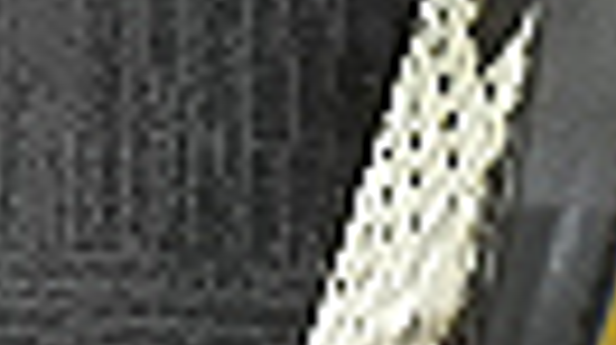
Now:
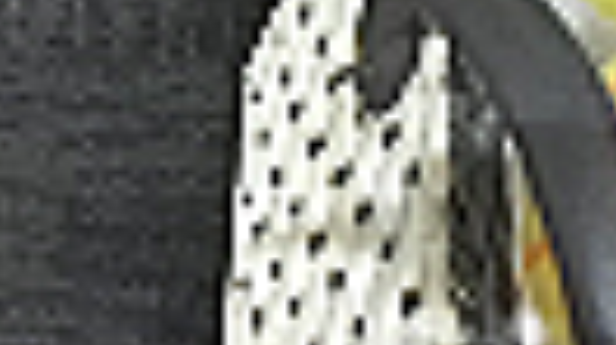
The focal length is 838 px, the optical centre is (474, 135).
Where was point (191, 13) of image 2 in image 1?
[306, 199]
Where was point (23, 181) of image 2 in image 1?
out of view
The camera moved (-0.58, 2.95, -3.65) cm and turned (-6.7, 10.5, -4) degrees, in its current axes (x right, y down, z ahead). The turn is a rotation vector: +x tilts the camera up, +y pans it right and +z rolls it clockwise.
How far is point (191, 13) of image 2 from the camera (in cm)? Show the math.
Same point in image 1: (306, 199)
Lens distortion: small
Without the rotation = (306, 199) rotated by (6.7, -10.5, 4) degrees = (138, 83)
Parallax in y = 83 - 13 = 70 px
Pixels from centre = 83 - 135 = -52 px
Depth = (focal length * move down - pixels from centre * move ahead) / parallax = (838 * 2.95 - (-52) * (-3.65)) / 70 = (2472.1 - 189.8) / 70 = 2282.3 / 70 = 32.6 cm
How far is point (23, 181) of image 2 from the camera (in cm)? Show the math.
Same point in image 1: out of view, so can't triangulate
Estimated depth: about 28.9 cm
